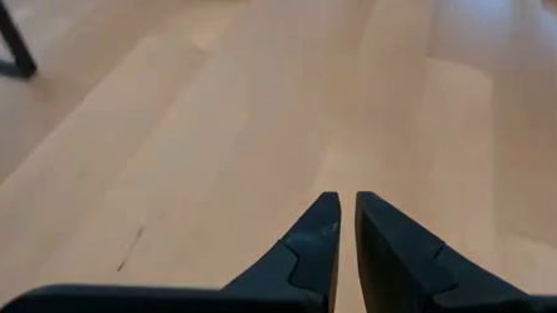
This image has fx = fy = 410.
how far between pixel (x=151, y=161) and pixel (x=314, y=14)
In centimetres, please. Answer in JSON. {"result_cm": 17.2}
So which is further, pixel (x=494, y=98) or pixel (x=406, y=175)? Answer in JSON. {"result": "pixel (x=494, y=98)"}
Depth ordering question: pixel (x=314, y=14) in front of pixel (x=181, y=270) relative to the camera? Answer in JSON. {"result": false}
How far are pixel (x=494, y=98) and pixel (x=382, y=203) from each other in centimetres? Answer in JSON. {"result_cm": 20.8}
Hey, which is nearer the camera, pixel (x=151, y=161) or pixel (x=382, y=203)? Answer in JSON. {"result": "pixel (x=382, y=203)"}
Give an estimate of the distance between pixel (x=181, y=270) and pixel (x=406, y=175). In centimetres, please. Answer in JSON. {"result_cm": 12.3}
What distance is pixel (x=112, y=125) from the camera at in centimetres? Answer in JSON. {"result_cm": 22.8}
